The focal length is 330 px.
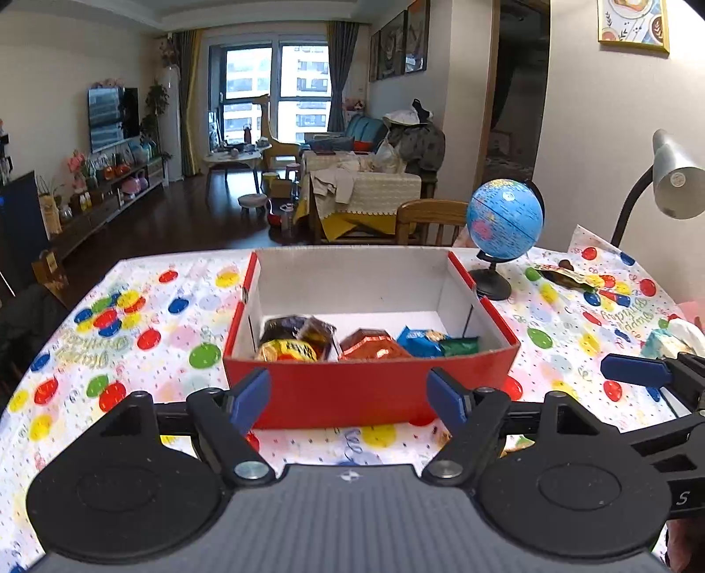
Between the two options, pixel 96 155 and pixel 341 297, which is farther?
pixel 96 155

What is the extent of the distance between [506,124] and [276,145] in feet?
11.293

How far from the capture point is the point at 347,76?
3918 millimetres

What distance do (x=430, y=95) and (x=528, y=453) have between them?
252.5 centimetres

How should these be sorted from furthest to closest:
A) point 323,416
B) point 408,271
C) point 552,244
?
point 552,244, point 408,271, point 323,416

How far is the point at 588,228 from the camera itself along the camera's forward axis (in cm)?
86.9

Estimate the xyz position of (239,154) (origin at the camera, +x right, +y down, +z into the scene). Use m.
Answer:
(-1.164, -1.487, 3.189)

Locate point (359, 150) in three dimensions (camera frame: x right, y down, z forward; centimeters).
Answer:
(10.0, -127.8, 274.9)

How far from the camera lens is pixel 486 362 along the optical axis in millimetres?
284

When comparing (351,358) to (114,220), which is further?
(114,220)

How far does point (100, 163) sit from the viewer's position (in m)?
2.475

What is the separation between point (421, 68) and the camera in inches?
82.14

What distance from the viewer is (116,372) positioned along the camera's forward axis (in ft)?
1.141

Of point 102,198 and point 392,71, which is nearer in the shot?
point 102,198

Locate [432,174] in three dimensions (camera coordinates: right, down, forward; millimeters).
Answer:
(559, -799, 2064)

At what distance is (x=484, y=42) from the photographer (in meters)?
1.566

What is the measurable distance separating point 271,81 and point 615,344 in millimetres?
5010

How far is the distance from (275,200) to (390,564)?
3.139 m

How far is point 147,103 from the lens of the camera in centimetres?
316.8

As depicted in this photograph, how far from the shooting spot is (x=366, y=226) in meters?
2.175

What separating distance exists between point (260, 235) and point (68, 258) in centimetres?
173.4

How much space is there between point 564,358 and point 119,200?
3.621m

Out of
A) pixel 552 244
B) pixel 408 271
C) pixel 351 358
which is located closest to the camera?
pixel 351 358
